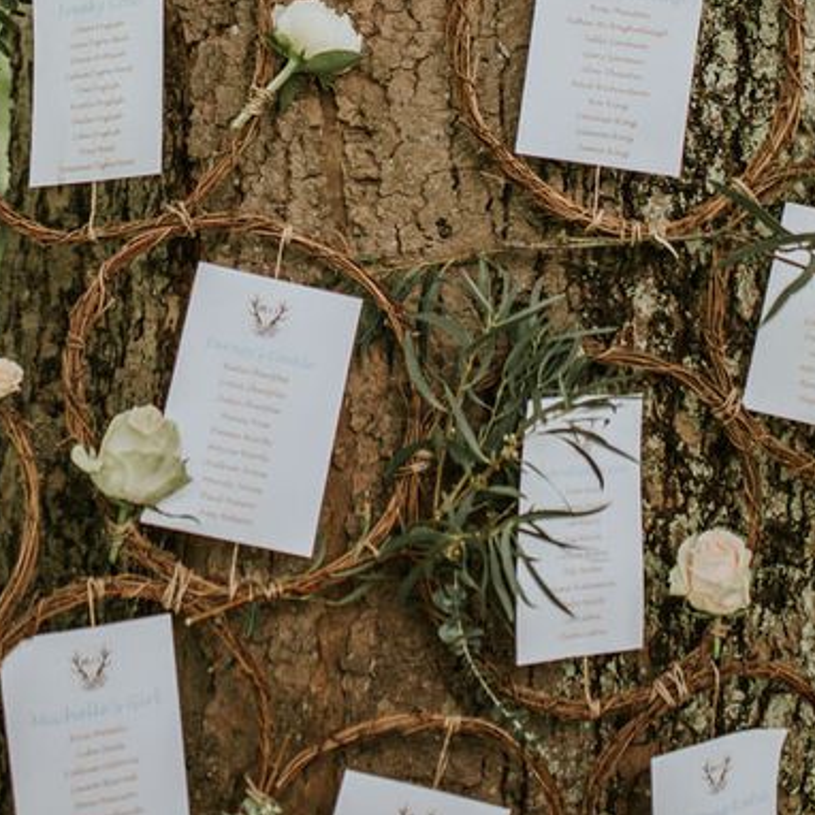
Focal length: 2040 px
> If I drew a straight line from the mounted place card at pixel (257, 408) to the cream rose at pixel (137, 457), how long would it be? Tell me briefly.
Estimated: 3.8 inches.
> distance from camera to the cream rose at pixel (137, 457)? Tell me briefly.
42.9 inches.
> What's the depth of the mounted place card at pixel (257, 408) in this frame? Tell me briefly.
45.8 inches from the camera.
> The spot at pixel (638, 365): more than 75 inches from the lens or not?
no
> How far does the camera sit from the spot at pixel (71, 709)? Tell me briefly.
It's 46.3 inches away.
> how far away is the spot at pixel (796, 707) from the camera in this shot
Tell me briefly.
Approximately 48.7 inches.
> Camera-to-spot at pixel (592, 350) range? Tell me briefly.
46.4 inches from the camera.
